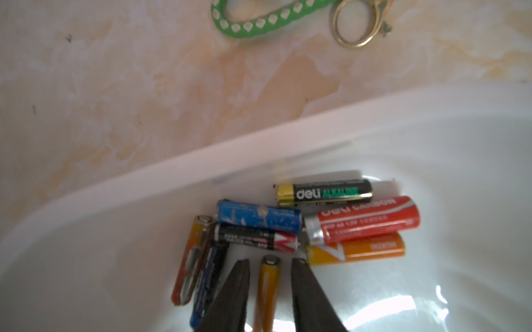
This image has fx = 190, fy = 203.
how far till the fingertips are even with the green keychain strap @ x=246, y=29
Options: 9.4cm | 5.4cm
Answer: 5.4cm
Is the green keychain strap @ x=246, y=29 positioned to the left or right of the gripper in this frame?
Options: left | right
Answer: left
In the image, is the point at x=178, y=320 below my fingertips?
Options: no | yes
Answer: yes
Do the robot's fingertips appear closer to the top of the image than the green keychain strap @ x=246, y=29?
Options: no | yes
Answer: no
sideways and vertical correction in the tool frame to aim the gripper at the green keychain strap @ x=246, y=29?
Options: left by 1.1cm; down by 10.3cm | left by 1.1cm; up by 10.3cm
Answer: left by 1.1cm; up by 10.3cm
